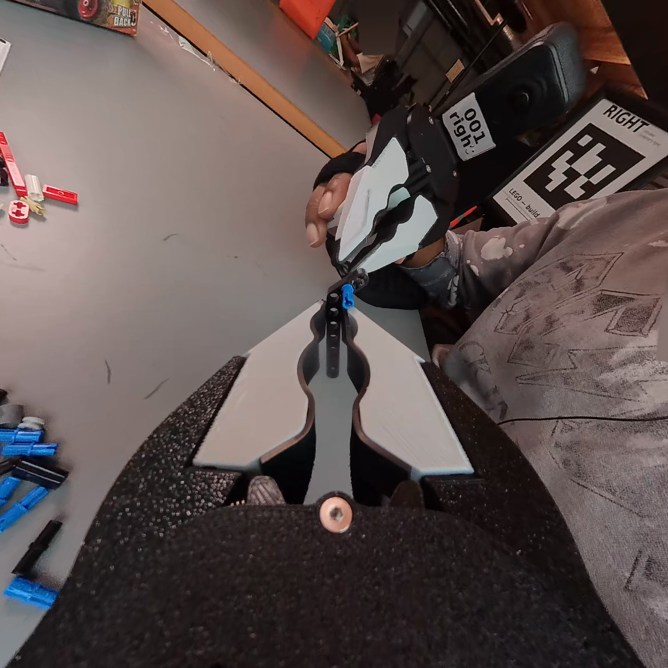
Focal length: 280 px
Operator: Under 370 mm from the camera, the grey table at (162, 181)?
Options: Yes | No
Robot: Yes
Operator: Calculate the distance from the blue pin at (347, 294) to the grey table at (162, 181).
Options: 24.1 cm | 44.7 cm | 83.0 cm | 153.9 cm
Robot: 24.1 cm
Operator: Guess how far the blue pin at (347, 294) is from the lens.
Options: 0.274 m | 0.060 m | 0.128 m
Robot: 0.128 m
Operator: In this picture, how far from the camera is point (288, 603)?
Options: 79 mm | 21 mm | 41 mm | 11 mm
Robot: 41 mm
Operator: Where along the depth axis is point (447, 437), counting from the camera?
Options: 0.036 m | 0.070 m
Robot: 0.070 m
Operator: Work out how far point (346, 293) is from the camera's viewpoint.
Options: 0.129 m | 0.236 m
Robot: 0.129 m
